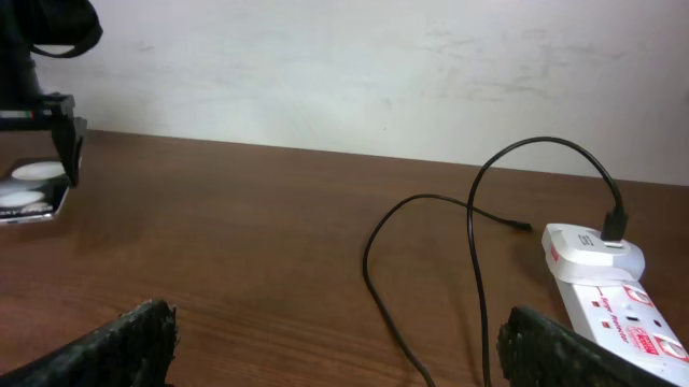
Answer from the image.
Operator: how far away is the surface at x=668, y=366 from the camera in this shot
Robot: I'd estimate 24cm.
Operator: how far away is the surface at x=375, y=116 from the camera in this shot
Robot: I'd estimate 60cm.
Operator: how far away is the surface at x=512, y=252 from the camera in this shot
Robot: I'd estimate 40cm.
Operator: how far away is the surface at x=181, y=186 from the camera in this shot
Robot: I'd estimate 53cm.
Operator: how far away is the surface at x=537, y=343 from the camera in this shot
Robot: I'd estimate 8cm.
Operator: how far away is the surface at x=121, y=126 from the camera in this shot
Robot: I'd estimate 74cm.
